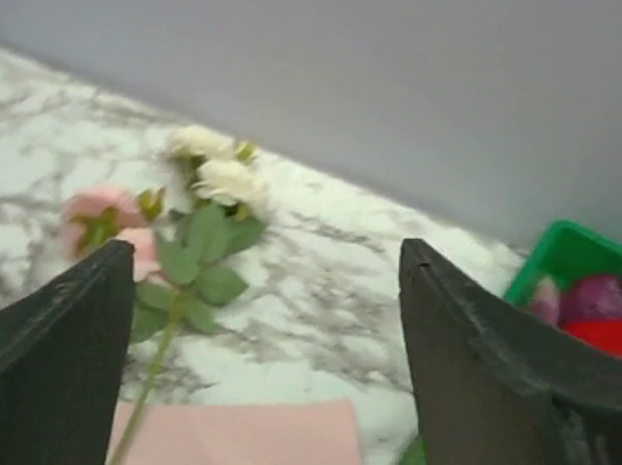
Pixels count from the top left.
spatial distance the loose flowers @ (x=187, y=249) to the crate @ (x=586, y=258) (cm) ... 36.4
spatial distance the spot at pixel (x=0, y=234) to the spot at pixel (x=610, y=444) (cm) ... 65.7
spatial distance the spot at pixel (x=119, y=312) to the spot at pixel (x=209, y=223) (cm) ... 47.3
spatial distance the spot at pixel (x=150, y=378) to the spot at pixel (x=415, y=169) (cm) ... 33.3
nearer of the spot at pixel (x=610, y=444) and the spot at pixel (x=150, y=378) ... spot at pixel (x=610, y=444)
